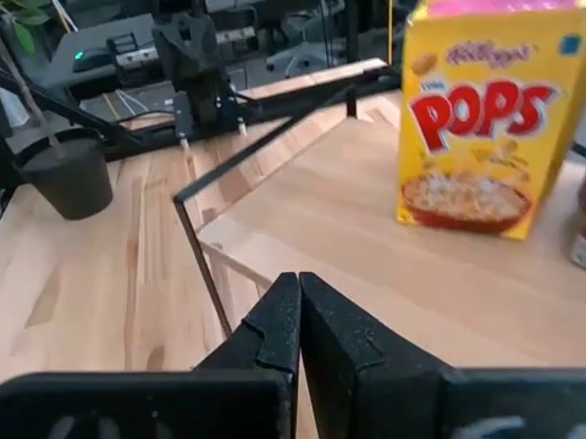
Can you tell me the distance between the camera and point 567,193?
0.849 ft

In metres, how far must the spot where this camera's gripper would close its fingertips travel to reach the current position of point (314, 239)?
0.144

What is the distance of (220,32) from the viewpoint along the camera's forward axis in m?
0.491

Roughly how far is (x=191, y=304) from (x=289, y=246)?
0.684 feet

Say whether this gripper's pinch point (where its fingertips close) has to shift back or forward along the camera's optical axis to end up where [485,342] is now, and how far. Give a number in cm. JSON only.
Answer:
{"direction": "forward", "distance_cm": 7.7}

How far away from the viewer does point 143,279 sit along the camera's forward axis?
0.451 meters

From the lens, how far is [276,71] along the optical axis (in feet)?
11.055

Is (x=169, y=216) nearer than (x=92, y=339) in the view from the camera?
No

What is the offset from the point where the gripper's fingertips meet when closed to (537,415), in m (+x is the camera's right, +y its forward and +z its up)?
(0.020, -0.072, 0.000)

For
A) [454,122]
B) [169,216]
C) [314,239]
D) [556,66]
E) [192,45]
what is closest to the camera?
[556,66]

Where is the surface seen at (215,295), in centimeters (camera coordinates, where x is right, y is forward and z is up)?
(-6.2, 31.1, -6.0)

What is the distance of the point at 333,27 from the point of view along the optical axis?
3332 mm

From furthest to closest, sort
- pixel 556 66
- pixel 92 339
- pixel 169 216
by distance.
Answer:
pixel 169 216 > pixel 92 339 > pixel 556 66

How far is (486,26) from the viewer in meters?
0.174

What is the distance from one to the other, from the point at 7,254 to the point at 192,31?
0.389 meters

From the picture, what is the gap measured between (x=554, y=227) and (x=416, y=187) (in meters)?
0.083

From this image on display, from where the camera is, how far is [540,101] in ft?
0.600

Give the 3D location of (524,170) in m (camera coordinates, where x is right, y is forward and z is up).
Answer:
(0.114, 0.203, 0.024)

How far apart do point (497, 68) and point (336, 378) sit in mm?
169

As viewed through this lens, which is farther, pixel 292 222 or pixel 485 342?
pixel 292 222

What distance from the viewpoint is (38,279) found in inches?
18.50

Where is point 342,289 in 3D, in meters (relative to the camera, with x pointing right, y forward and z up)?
(0.026, 0.219, -0.038)

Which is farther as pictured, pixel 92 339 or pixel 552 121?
pixel 92 339

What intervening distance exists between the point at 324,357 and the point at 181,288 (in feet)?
1.258

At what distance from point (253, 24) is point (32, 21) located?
260 mm

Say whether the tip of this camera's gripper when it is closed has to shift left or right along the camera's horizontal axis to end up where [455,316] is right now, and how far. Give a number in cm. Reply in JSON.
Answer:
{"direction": "right", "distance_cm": 7.6}

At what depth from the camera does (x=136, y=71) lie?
0.954 metres
